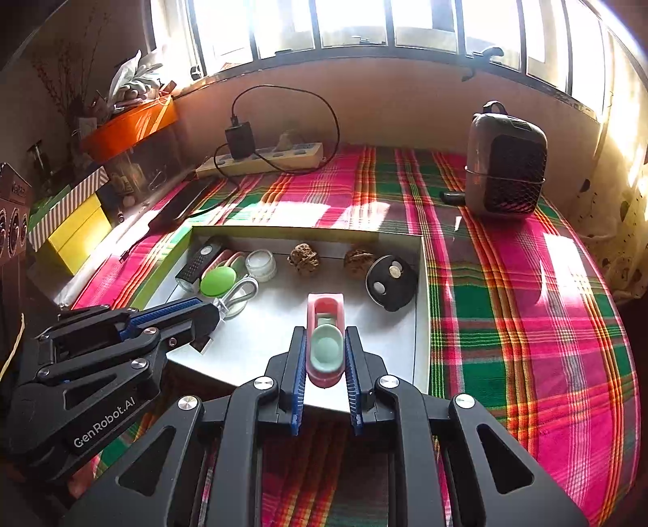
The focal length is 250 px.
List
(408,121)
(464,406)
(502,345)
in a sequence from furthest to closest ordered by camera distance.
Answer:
(408,121) > (502,345) > (464,406)

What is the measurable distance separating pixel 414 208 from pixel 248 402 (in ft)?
0.93

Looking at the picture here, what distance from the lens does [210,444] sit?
6.2 centimetres

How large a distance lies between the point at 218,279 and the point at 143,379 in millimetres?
130

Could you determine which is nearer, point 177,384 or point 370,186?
point 177,384

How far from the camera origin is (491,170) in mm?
211

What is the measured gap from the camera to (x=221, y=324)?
19.8cm

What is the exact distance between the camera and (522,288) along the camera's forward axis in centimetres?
18.5

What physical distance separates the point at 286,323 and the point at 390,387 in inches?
5.11

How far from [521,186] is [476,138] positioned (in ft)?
0.26

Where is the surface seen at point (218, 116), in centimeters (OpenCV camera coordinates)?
(-24.4, -36.5, 46.8)

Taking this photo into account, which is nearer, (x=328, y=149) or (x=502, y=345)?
(x=502, y=345)

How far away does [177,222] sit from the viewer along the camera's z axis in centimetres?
32.2

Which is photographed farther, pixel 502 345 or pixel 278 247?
pixel 278 247

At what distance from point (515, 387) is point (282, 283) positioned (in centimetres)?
21.6

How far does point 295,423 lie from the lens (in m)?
0.07

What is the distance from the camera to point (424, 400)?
0.234 ft

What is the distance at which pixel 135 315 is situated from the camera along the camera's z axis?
110 millimetres

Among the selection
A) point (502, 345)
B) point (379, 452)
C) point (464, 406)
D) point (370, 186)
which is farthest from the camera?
point (370, 186)

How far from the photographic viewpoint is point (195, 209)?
0.36 meters

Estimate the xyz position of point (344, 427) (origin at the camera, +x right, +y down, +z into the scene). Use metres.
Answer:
(0.014, 0.097, 0.134)

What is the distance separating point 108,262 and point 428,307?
0.45 meters

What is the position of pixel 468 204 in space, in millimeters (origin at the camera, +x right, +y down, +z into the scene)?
(183, -84, 265)
